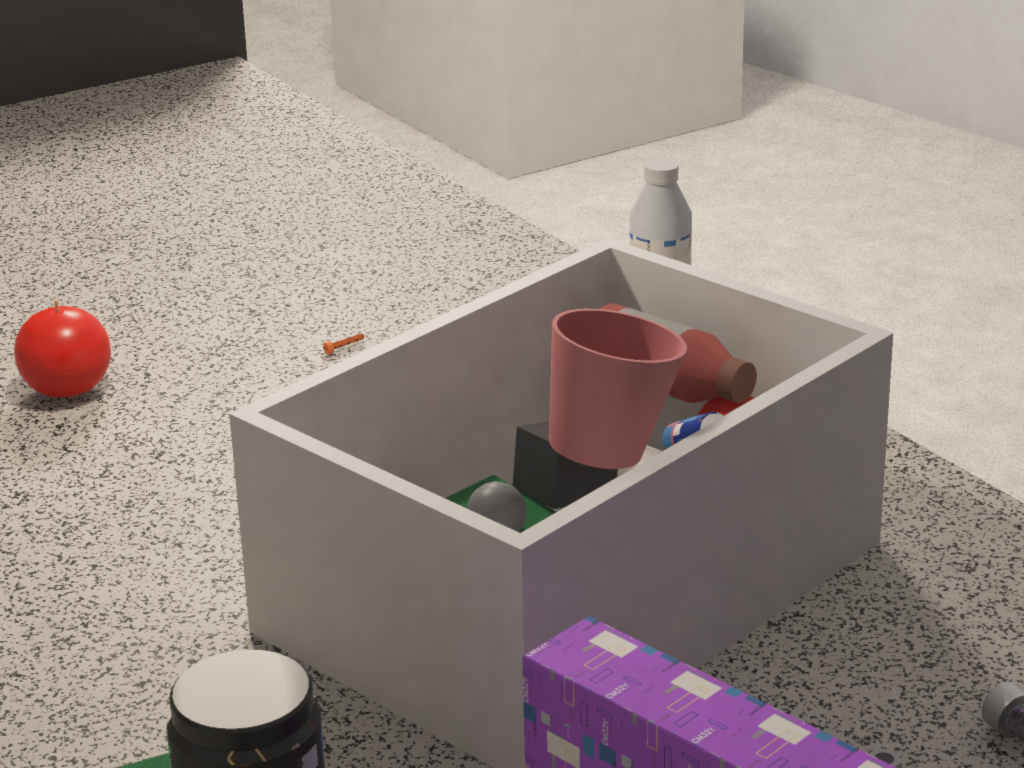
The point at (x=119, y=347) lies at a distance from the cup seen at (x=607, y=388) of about 0.6 m.
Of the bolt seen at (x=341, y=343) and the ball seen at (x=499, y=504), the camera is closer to the ball.
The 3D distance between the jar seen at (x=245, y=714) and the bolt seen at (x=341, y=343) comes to 0.7 m.
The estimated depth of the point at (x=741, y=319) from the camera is 1.6 m.
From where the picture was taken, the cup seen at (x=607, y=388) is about 1.4 m away.
